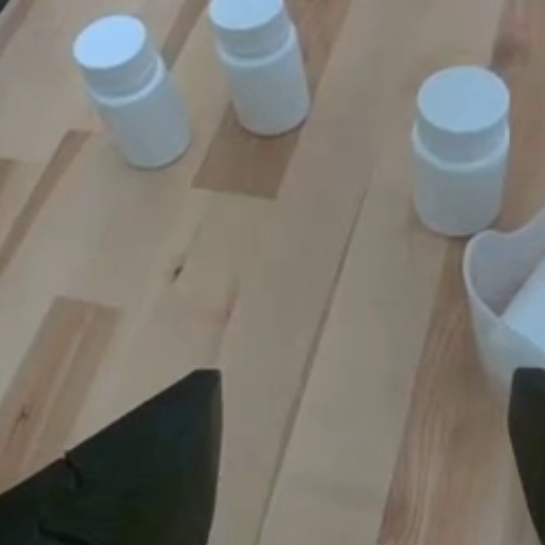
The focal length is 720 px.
Q: Does the white cap at (461,100) fit in 61 mm of space side to side? Return a boolean.
A: true
Q: Give an estimate of the distance between the bottle at (260,47) and the white cap at (461,100).
A: 104 mm
Q: I'd like to know which is nearer the camera: the white cap at (461,100) or the bottle at (260,47).
A: the white cap
